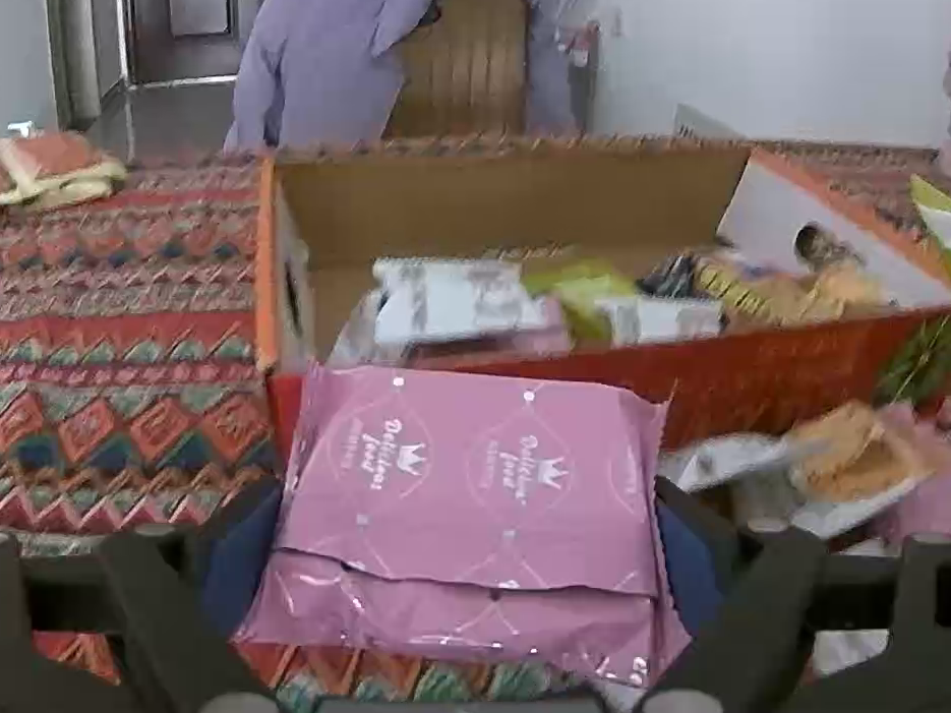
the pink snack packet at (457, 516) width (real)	0.069 meters
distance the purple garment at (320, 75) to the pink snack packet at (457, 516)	1.143 meters
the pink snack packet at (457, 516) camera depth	0.135 meters
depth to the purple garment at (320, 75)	1.177 meters
